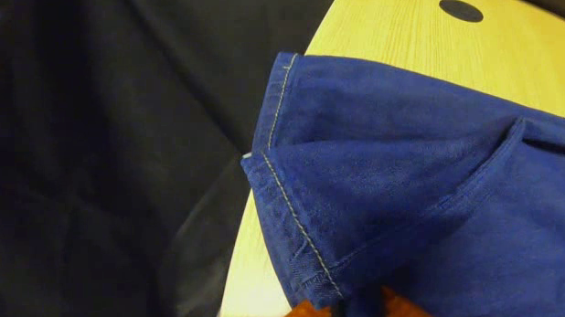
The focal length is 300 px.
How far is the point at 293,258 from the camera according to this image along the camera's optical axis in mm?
119

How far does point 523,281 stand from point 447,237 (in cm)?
5.1

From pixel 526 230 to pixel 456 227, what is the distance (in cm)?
4.2

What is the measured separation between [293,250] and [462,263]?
79mm

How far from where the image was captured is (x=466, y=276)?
104mm

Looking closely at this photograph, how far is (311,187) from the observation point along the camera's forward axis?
13.2cm

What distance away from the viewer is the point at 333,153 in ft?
0.450

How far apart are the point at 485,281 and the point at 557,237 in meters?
0.056

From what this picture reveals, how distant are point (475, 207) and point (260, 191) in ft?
0.344

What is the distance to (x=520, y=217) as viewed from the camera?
109 millimetres

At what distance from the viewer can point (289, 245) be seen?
12.2 cm

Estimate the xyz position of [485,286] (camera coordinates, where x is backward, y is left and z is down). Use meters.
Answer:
(-0.098, -0.090, 0.068)

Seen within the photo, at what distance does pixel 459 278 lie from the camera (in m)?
0.105

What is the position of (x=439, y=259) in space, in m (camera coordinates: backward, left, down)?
(-0.111, -0.069, 0.053)

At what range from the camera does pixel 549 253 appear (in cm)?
9.6

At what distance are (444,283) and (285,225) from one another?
80mm

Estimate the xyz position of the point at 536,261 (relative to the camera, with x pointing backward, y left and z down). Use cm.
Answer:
(-9.5, -12.2, 5.9)

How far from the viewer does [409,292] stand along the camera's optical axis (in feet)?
0.360
